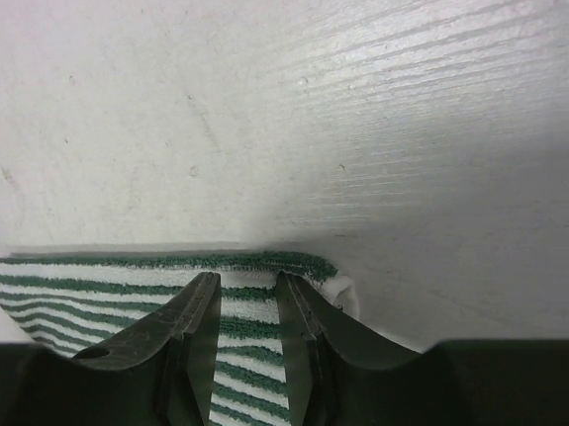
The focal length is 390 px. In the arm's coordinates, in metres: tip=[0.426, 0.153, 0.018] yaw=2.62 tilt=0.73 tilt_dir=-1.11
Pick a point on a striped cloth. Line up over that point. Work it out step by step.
Striped cloth: at (70, 301)
Going straight down, the gripper lands at: (260, 262)
Error right in the image ≈ -0.166 m
Error up in the image ≈ -0.098 m
Image right, in the arm's axes = (cos(yaw), sin(yaw)) = (cos(2.62), sin(2.62)) = (-0.867, 0.498)
Image up, in the arm's axes = (-sin(yaw), cos(yaw)) = (-0.498, -0.867)
Move = error right × image right + error up × image up = -0.166 × (-0.867, 0.498) + (-0.098) × (-0.498, -0.867) = (0.193, 0.002) m
Goal = tip + move = (0.426, 0.153) + (0.193, 0.002) = (0.619, 0.155) m
Length of the move = √(0.193² + 0.002²) = 0.193 m
Lined up already (within 0.02 m)? 0.193 ≥ 0.02, so no
